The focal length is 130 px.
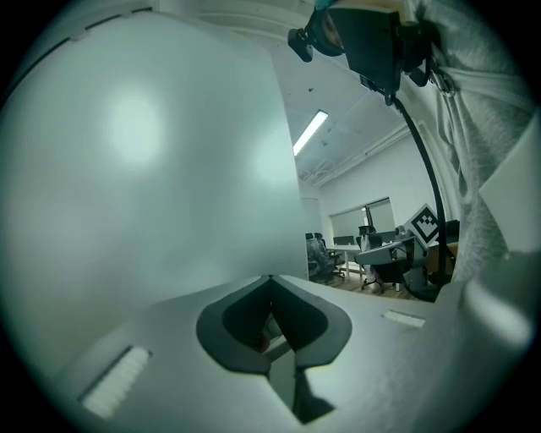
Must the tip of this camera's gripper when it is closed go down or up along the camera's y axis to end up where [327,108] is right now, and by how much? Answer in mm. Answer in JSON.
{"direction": "up", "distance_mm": 2064}

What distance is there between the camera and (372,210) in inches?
106.60

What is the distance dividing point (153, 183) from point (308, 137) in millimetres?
2516

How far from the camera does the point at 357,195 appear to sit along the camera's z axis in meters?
3.07

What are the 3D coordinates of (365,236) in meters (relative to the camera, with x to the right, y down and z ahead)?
(1.559, 0.382, 1.784)

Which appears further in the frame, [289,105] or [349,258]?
[349,258]

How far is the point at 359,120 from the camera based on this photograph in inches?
78.21

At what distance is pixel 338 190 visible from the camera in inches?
144.48

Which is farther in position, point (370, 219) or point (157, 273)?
point (370, 219)

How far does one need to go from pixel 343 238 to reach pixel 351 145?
250.0 centimetres

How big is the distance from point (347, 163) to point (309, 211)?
1.80 m

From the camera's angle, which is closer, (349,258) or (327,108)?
(327,108)

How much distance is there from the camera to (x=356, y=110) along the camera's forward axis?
1.79 metres

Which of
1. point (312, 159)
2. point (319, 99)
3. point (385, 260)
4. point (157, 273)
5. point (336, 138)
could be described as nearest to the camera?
point (385, 260)

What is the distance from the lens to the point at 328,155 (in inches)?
124.54

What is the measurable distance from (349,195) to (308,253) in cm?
202.0

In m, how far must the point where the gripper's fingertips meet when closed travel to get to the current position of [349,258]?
3.64

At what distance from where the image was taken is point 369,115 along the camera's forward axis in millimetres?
1794

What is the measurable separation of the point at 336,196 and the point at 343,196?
0.939 ft

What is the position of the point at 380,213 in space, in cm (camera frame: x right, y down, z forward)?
(266.1, 0.9, 250.1)

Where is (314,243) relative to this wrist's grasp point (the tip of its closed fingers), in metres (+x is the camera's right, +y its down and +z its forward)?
(1.039, 0.689, 2.808)

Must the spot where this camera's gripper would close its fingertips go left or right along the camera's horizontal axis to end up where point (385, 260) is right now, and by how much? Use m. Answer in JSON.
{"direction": "right", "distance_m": 0.225}

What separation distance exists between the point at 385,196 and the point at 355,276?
1.98m

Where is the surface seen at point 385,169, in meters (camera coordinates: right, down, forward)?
(2.718, -1.029, 2.296)

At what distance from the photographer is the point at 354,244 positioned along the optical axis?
284.8cm

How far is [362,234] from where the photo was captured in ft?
6.17

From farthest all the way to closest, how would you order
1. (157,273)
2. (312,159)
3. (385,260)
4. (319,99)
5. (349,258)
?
(312,159), (349,258), (319,99), (157,273), (385,260)
